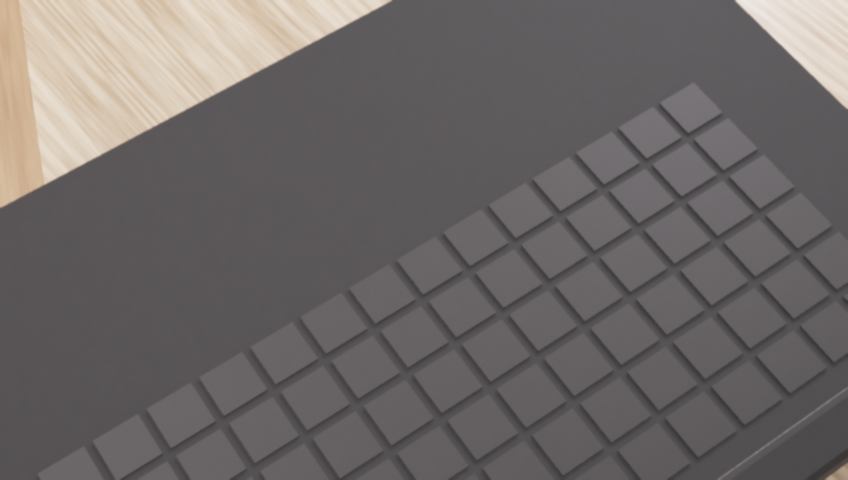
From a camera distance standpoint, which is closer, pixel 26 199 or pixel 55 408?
pixel 55 408

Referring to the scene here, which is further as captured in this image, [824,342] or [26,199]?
[26,199]

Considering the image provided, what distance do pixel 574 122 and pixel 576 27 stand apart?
0.142 ft

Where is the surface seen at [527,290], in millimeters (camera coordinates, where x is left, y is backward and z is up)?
(-34, -441, -17)

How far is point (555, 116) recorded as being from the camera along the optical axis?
1.567ft

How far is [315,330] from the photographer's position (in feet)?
1.425

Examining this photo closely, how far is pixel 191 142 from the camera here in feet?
1.549

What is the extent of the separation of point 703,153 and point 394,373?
0.137 metres

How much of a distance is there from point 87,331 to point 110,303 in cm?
1.2

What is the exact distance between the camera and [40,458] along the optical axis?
0.414m

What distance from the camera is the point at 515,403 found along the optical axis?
0.421 meters

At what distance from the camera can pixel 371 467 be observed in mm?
412

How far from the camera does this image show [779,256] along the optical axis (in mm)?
448

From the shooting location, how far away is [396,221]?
1.496 ft

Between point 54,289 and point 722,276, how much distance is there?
222 millimetres

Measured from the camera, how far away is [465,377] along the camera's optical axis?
16.77 inches

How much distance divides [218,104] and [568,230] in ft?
0.440

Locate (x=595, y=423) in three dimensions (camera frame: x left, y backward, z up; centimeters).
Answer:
(-5.4, -41.9, -5.8)

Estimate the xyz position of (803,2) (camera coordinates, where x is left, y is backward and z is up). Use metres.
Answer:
(-0.148, -0.521, 0.093)

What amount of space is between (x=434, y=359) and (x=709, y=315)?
9.2cm
